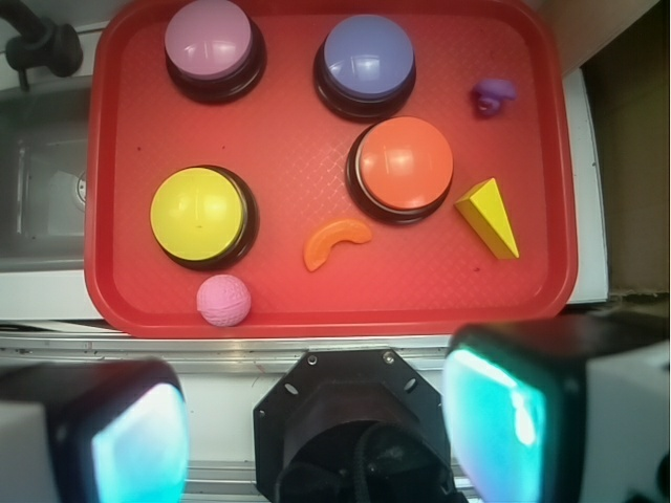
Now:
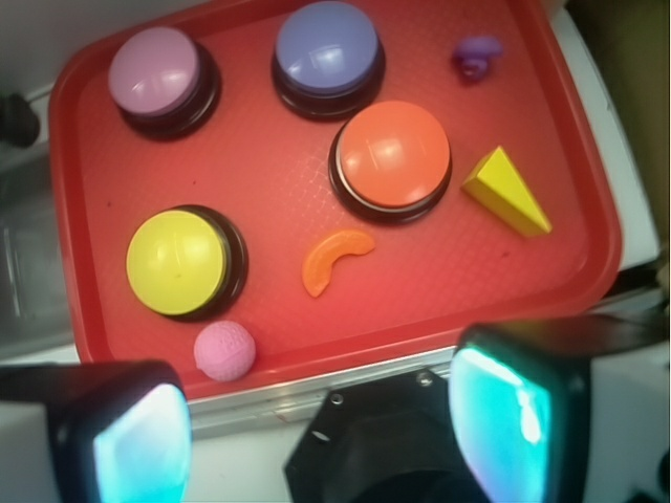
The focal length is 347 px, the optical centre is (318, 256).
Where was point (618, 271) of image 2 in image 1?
[565, 303]
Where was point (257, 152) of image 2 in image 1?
[285, 133]
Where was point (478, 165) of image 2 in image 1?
[472, 189]
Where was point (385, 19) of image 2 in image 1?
[422, 42]
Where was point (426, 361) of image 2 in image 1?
[393, 343]
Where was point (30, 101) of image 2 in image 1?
[78, 34]
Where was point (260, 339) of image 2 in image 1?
[255, 297]
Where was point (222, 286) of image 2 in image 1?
[233, 245]
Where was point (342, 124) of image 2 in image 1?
[366, 127]
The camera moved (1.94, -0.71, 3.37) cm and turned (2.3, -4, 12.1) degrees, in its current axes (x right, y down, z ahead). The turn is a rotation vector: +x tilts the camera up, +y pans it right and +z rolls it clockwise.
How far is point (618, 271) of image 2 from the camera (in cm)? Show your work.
Match in image 1: (565, 303)
Lens distortion: too large to triangulate
Depth ≈ 24.4 cm
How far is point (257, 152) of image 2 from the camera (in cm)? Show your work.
Match in image 1: (285, 133)
Lens distortion: small
With the camera's turn undone = (285, 133) rotated by (-2.3, 4, -12.1) degrees = (286, 156)
Shift in x = 286 - 257 = 29 px
Pixels from centre = 286 - 318 = -32 px
Depth = (focal length · move right - pixels from centre · move ahead) / shift = (347 · 1.94 - (-32) · 3.37) / 29 = (673.18 - (-107.84)) / 29 = 781.02 / 29 = 26.9 cm
